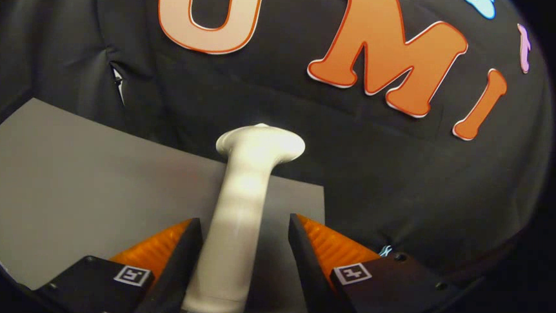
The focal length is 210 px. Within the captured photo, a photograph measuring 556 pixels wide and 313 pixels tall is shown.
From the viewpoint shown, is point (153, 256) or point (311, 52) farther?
point (311, 52)

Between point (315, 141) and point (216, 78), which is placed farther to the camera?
point (315, 141)

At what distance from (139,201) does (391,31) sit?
0.478 m

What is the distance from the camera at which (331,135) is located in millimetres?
494

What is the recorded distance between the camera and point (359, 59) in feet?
1.150

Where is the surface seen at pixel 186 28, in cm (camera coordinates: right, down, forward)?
(-18.7, -31.6, 34.4)

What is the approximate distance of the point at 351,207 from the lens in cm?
61.2

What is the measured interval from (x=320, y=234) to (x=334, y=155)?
0.422 metres

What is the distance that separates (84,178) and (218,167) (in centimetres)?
13.5

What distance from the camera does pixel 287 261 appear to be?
0.515ft

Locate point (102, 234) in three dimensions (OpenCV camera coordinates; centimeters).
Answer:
(-13.0, 7.5, 11.1)

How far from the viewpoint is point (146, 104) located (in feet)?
1.876

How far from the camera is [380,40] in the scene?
0.309 metres

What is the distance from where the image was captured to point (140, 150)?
7.02 inches

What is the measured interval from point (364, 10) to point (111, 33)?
670 millimetres

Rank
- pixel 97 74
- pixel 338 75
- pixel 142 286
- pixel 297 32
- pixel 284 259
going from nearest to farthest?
1. pixel 142 286
2. pixel 284 259
3. pixel 297 32
4. pixel 338 75
5. pixel 97 74

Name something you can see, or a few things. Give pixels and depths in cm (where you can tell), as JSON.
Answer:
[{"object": "small square black-and-white marker", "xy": [131, 274], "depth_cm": 6.2}, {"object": "garment steamer", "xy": [244, 208]}, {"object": "cloth", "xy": [117, 79], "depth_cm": 51.0}]

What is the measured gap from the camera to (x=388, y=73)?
352 mm
